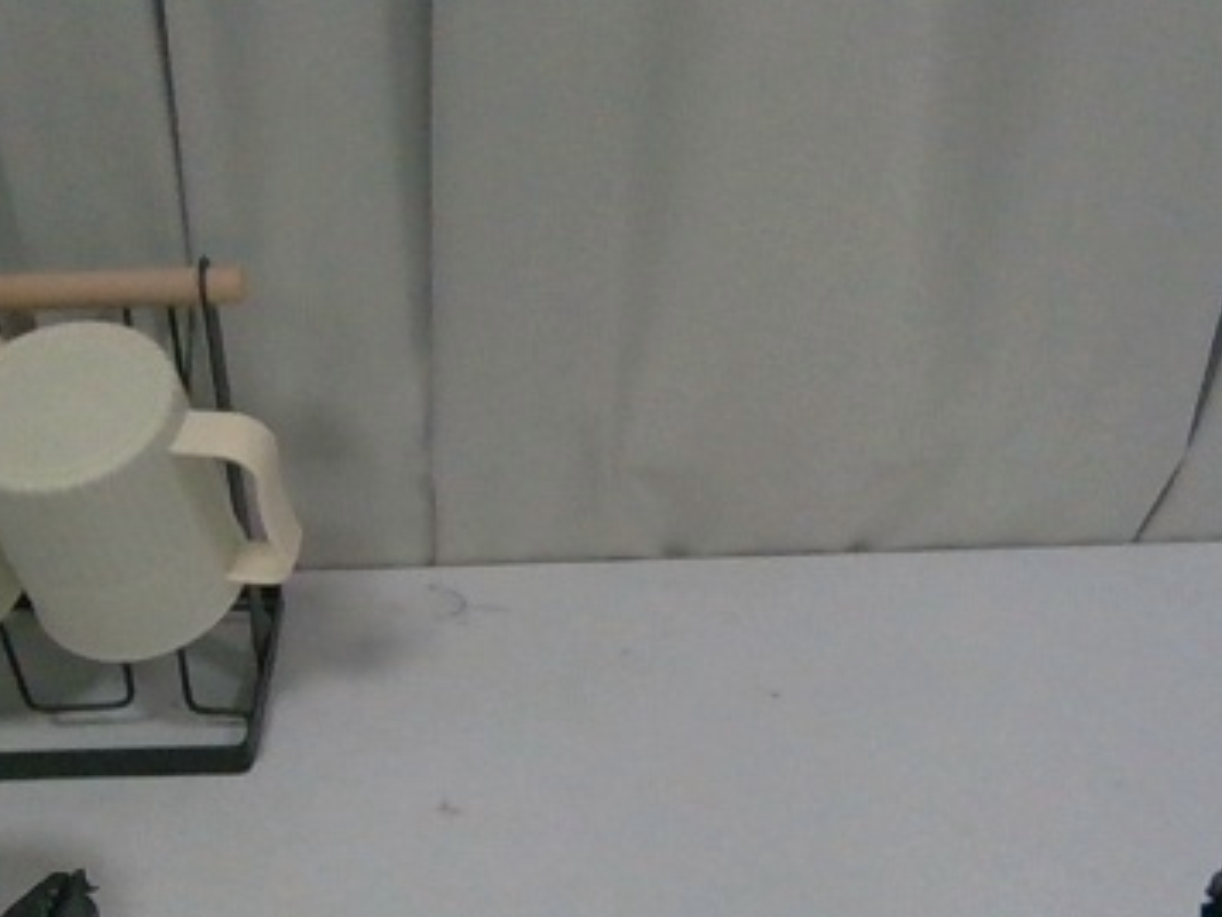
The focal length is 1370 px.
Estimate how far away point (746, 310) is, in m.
0.569
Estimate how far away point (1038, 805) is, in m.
0.503
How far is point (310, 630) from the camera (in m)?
0.608
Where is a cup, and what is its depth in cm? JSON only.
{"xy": [90, 468], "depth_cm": 42.1}
